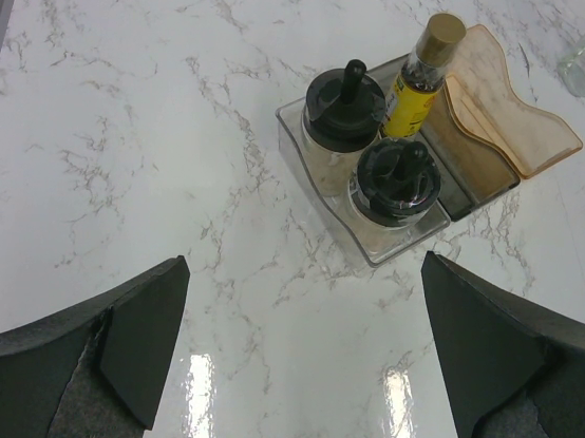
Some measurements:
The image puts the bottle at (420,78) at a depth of 32.2 cm.
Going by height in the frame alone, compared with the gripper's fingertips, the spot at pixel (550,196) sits higher.
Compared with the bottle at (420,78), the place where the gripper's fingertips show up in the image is lower.
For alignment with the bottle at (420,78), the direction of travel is right.
